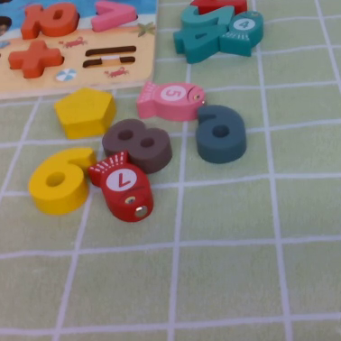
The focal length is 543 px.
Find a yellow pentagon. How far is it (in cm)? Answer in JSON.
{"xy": [84, 111], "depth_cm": 31.6}
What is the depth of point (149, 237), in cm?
26.2
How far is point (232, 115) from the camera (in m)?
0.305
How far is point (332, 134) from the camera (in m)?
0.304
